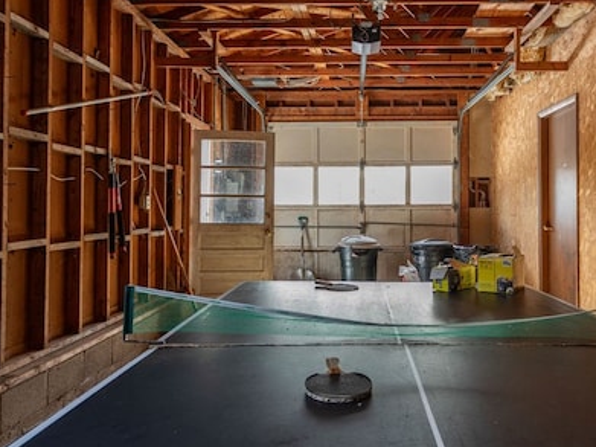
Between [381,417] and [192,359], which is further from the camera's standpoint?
[192,359]

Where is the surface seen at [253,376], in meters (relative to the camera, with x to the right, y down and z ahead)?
(-0.12, 0.44, 1.48)

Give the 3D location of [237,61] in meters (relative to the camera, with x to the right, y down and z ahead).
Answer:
(-0.66, -1.81, 6.19)

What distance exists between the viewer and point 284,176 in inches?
334

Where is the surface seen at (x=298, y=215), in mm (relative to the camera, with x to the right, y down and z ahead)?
(26, -107, 8337)

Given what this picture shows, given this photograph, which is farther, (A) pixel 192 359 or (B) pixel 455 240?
(B) pixel 455 240

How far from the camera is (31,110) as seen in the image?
340 centimetres

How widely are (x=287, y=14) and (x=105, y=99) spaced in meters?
2.25

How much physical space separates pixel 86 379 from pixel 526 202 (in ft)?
16.3

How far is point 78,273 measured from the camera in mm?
3846

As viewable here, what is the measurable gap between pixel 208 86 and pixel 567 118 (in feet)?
13.8

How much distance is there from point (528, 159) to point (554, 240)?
1.16 meters

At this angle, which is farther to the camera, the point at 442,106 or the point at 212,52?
the point at 442,106

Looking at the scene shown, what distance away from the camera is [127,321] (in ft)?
6.00

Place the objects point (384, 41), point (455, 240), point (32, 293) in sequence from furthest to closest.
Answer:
point (455, 240), point (384, 41), point (32, 293)

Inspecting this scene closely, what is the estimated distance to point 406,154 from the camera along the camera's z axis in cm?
824

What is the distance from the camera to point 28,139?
3400 millimetres

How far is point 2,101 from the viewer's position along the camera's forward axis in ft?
10.1

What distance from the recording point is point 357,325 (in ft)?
6.34

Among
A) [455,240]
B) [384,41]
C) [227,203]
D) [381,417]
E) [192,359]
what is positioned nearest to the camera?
[381,417]

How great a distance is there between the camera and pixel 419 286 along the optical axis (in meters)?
3.34

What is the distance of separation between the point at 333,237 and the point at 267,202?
104 inches

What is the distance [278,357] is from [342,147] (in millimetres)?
6977
